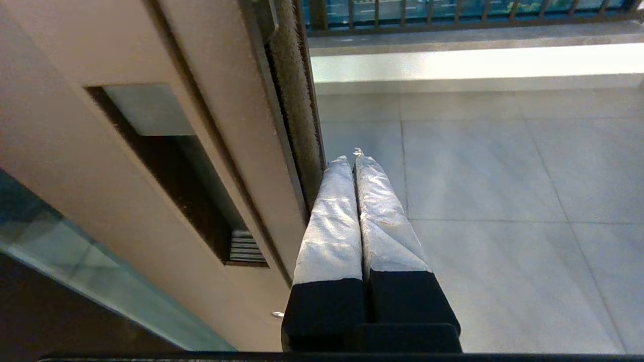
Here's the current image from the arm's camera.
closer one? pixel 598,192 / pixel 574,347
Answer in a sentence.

Of pixel 598,192 and pixel 574,347, the lower depth value goes to pixel 574,347.

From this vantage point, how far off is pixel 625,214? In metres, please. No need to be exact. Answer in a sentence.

From the lens, pixel 625,214 is about 1.1 metres away.

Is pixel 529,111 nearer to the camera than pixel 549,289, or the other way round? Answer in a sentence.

Between pixel 549,289 and pixel 529,111, the one that comes first in depth is pixel 549,289.

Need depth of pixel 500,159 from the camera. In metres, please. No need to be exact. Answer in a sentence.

The image puts pixel 500,159 at a depth of 1.3 metres.

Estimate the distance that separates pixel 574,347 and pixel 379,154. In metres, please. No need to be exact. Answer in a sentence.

The actual distance between pixel 574,347 and pixel 379,154 is close to 0.9 metres.

